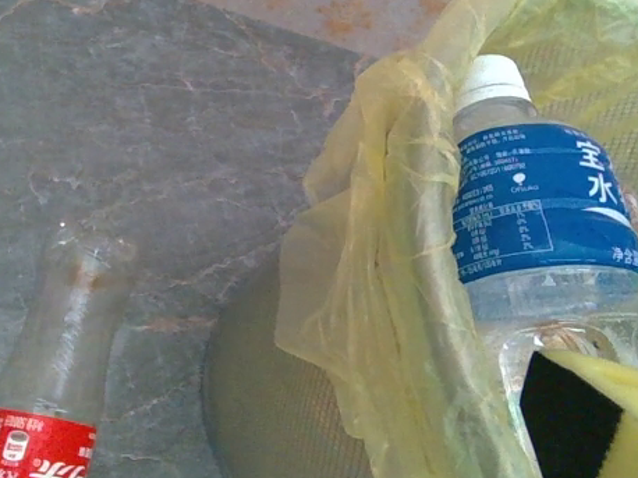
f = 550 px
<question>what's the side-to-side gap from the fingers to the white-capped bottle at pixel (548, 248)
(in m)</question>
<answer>0.085 meters to the right</answer>
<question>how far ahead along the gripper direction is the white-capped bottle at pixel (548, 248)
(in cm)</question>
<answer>~6.4 centimeters</answer>
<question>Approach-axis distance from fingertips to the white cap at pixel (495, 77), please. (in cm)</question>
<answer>~12.5 centimeters</answer>
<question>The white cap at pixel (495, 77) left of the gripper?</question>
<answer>No</answer>
